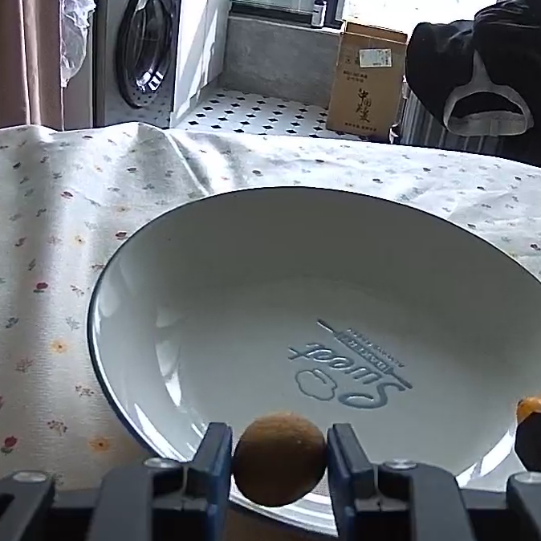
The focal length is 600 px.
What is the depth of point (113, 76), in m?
1.589
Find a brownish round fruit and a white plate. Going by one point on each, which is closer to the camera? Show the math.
Brownish round fruit: at (278, 461), depth ≈ 13.9 cm
White plate: at (376, 315), depth ≈ 28.7 cm
Compare the depths: 13.9 < 28.7
Answer: brownish round fruit
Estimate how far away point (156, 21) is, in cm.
175.1
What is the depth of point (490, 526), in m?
0.089
